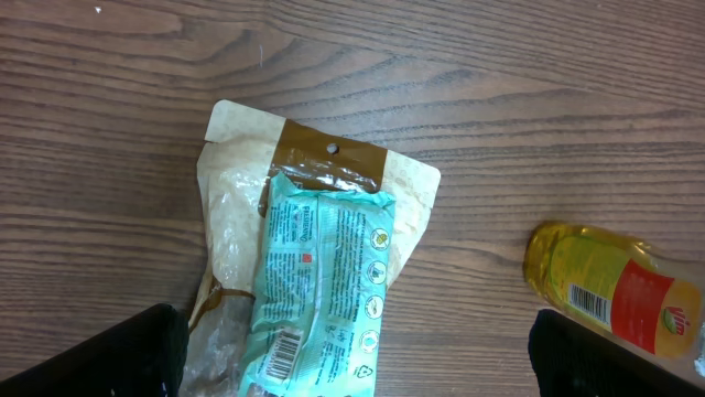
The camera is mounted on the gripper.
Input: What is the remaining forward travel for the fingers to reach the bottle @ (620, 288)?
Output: 9.5 centimeters
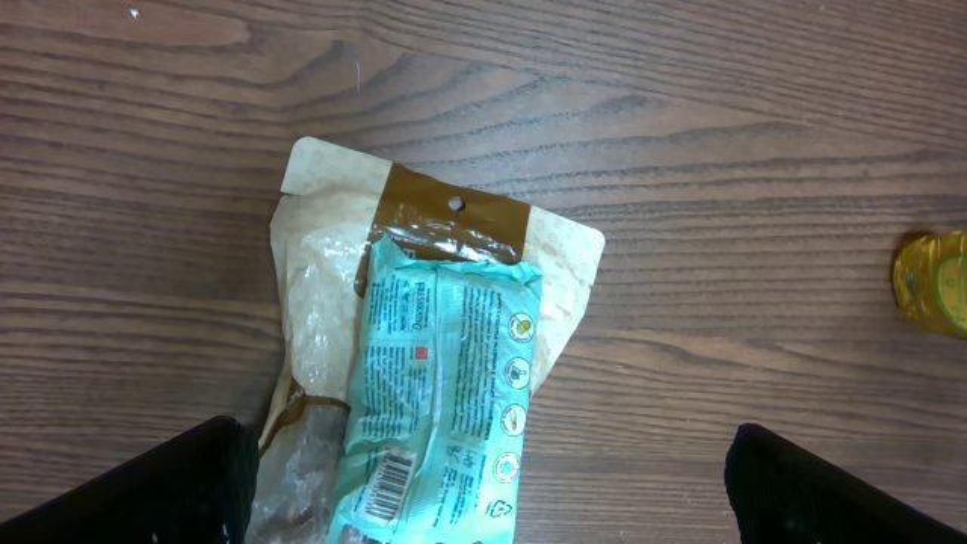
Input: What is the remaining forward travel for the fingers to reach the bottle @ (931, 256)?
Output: 17.5 centimeters
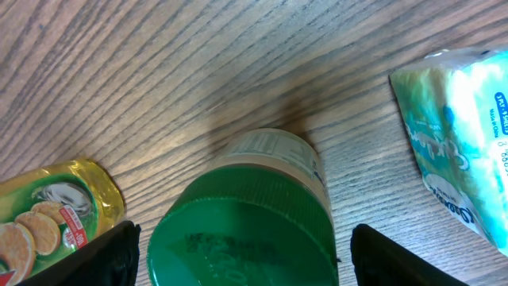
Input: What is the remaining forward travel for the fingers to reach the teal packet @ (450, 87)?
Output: 1.6 centimeters
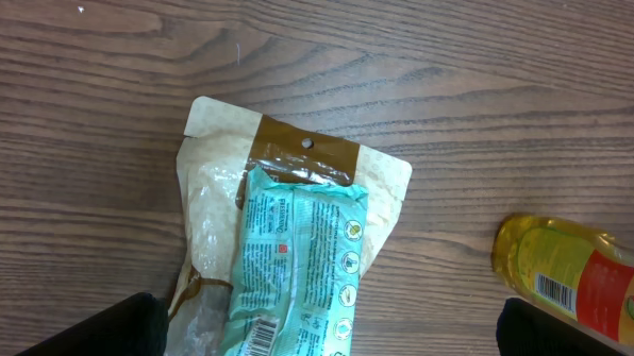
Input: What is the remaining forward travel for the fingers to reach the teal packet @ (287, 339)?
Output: 7.0 centimeters
